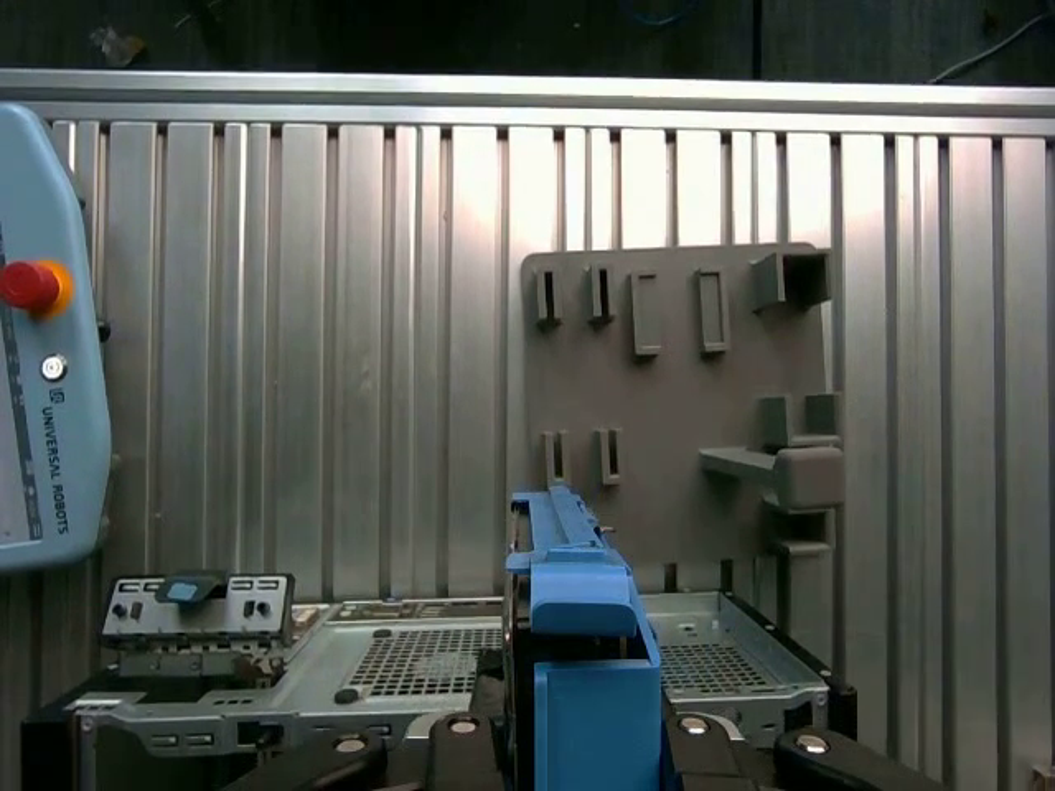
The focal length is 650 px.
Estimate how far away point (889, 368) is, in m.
0.461
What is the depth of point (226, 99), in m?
0.451
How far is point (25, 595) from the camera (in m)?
0.441
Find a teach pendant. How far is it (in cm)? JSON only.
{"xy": [42, 346], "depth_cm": 40.2}
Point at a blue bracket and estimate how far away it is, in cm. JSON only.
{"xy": [577, 668], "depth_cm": 10.8}
